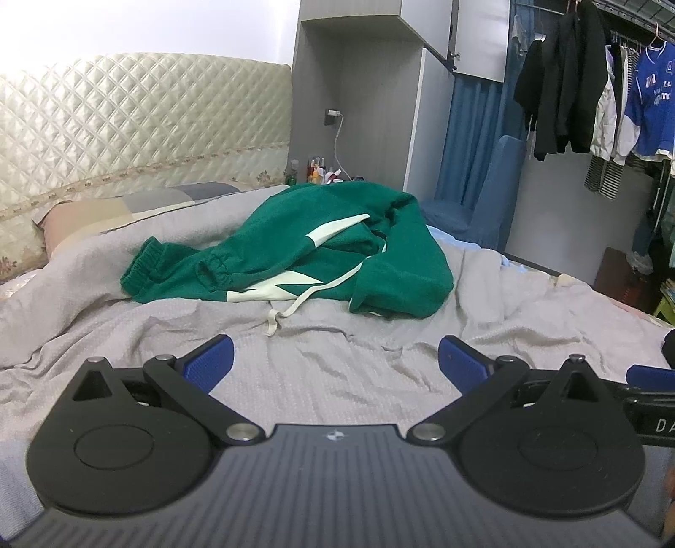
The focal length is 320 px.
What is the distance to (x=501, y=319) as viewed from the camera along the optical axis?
53.2 centimetres

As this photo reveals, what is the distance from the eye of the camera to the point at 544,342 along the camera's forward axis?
0.444 metres

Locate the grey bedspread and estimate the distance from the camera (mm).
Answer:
(338,371), 429 mm

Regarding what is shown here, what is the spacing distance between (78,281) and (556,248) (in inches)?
104.27

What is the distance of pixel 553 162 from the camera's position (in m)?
1.766

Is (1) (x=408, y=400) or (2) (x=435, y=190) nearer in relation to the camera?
(1) (x=408, y=400)

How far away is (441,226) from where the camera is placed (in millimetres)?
1672

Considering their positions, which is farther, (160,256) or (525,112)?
(525,112)

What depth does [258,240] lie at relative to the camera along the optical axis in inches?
25.07

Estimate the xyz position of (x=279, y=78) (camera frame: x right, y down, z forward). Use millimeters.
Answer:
(-247, -764, 1116)

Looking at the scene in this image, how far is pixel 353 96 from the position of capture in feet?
4.919

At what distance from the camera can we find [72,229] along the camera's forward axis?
546 millimetres

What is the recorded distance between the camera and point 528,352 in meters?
0.438

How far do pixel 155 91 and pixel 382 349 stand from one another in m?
0.925

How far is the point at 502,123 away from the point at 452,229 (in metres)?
0.912

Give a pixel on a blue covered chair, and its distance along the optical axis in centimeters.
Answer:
(485, 198), 147.1 centimeters

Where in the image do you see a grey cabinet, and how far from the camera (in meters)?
(363, 105), 1.496 meters

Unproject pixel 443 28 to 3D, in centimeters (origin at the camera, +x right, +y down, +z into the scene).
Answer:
(58.3, -132.5, 132.1)

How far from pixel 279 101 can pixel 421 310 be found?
3.428ft

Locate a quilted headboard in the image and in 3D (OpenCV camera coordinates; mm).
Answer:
(127,138), at (-643, -382, 738)

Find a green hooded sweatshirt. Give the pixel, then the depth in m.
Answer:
(303, 253), 0.623 m

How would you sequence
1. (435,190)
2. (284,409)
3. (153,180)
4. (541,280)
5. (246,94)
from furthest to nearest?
1. (435,190)
2. (246,94)
3. (153,180)
4. (541,280)
5. (284,409)
